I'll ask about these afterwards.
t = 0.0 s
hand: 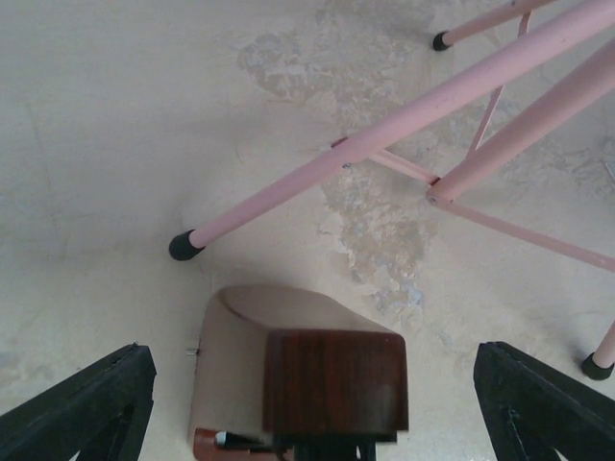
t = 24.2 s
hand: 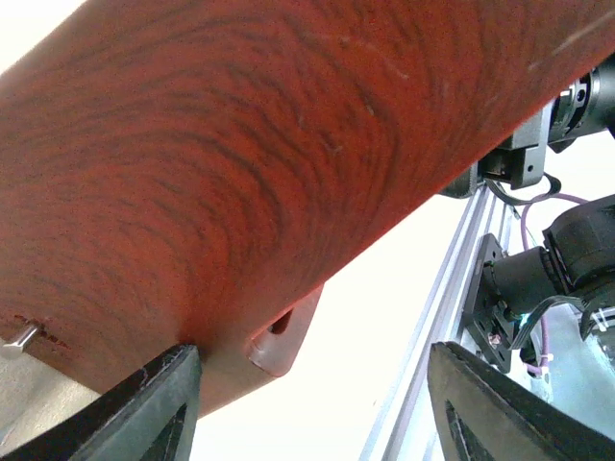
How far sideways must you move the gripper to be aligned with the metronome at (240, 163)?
left: 1.3 centimeters
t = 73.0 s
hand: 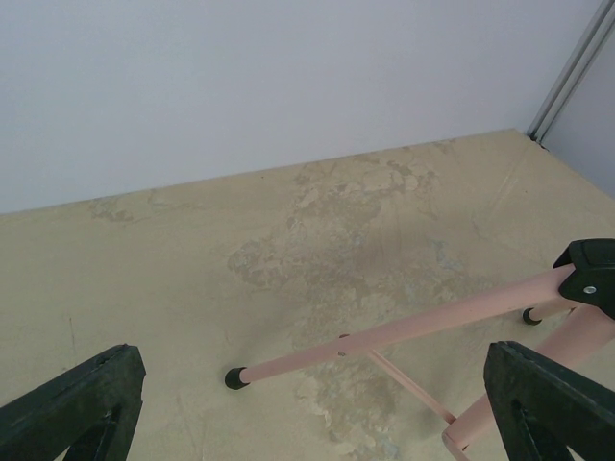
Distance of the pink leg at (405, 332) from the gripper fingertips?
13.7 centimeters
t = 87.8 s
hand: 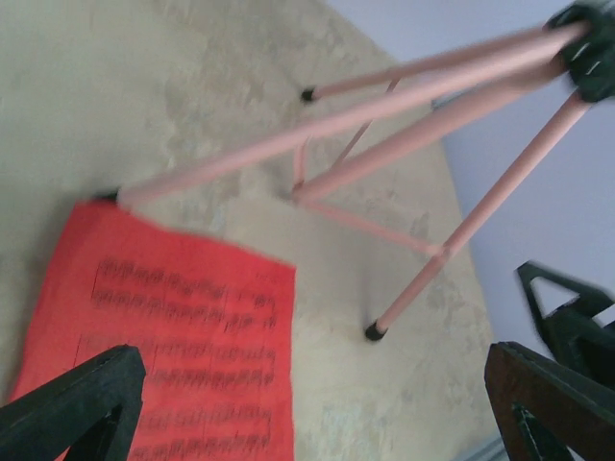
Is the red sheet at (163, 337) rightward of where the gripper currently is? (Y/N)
N
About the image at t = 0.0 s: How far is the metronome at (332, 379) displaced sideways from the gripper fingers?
right: 0.4 centimeters
